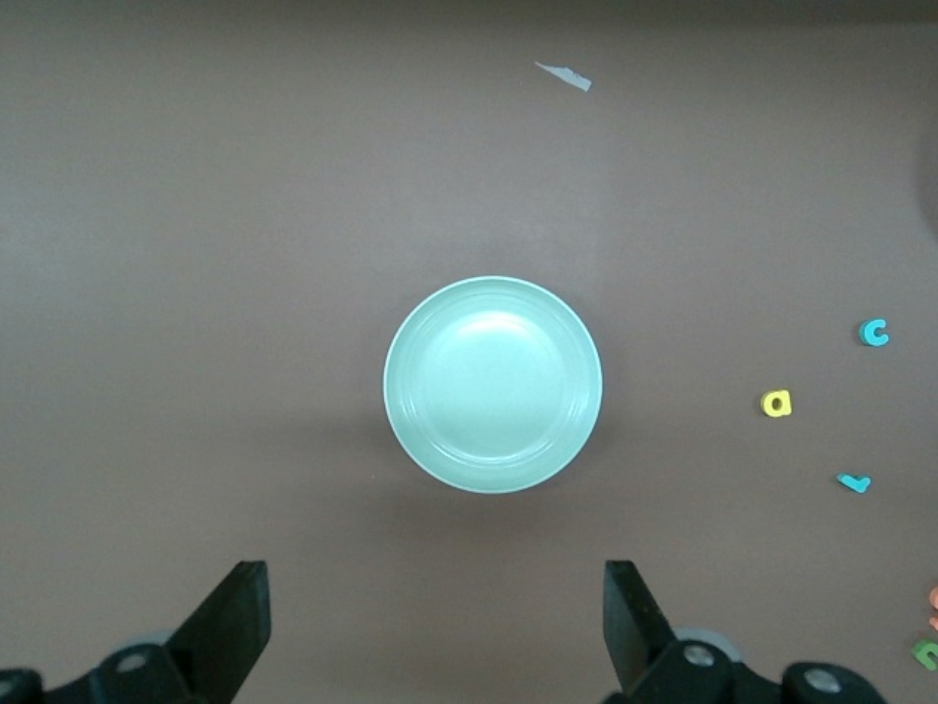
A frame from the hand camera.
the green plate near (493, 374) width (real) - 197 mm
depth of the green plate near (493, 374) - 533 mm
